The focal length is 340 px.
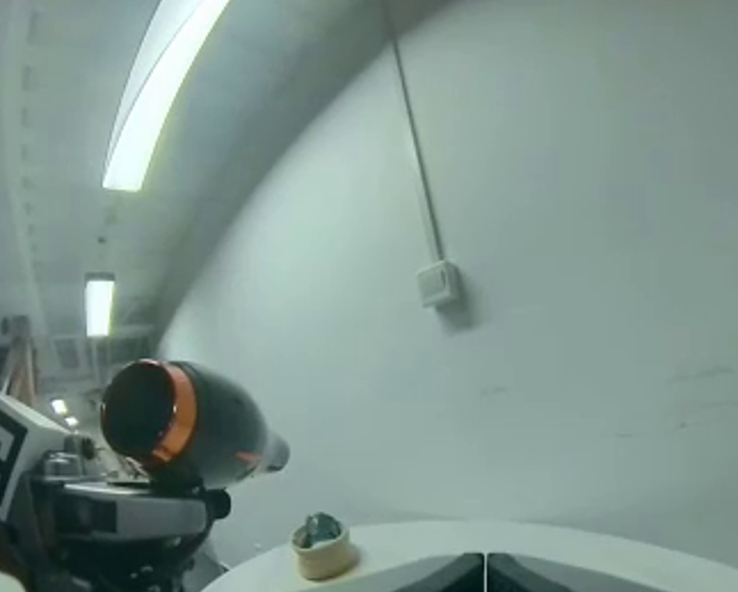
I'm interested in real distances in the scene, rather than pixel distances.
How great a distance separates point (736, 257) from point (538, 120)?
0.49 m

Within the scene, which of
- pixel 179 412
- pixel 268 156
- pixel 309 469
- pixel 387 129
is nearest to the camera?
pixel 179 412

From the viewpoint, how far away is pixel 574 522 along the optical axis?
1.650 ft

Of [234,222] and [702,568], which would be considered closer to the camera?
[702,568]

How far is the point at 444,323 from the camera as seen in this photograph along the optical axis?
2.664 feet

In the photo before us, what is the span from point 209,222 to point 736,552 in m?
2.63

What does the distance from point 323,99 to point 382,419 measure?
1.17 m

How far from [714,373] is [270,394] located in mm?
1525

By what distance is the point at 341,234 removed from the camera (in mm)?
1148

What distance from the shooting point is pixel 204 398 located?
0.669ft

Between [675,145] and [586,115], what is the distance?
19.1cm

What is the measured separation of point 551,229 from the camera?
63.4 centimetres

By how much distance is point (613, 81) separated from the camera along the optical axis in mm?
562

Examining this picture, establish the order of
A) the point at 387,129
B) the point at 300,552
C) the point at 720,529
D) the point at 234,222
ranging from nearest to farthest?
the point at 720,529
the point at 300,552
the point at 387,129
the point at 234,222

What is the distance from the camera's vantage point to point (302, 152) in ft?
4.57

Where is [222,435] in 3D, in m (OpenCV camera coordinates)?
(-0.095, 0.080, 0.209)

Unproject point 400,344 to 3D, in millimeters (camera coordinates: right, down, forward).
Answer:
(81, 124, 916)

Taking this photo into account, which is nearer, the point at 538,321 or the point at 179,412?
the point at 179,412

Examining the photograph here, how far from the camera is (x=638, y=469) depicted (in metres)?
0.43

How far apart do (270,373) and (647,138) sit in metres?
1.48

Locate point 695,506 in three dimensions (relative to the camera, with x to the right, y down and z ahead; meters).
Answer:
(0.545, 0.341, 0.334)

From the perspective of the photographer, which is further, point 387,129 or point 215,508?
point 387,129

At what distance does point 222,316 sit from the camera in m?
1.94
